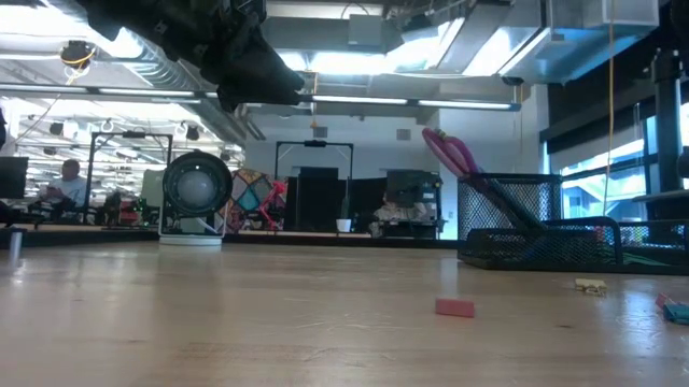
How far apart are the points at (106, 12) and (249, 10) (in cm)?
13.8
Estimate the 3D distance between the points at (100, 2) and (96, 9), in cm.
0.8
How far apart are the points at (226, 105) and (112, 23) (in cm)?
13.4
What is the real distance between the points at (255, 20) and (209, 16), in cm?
6.7
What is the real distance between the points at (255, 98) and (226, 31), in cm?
8.1
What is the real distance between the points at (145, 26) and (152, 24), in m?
0.009
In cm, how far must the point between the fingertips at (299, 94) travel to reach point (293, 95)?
1.6
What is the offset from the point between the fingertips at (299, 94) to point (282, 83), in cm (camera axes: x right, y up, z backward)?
-1.4, 0.3, 2.6
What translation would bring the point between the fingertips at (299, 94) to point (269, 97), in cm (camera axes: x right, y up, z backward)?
-3.5, -0.1, -1.0
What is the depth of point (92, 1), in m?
0.364
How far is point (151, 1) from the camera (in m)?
0.336
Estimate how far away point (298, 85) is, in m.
0.359
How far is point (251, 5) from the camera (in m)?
0.377
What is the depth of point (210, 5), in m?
0.277
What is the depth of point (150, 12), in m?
0.337
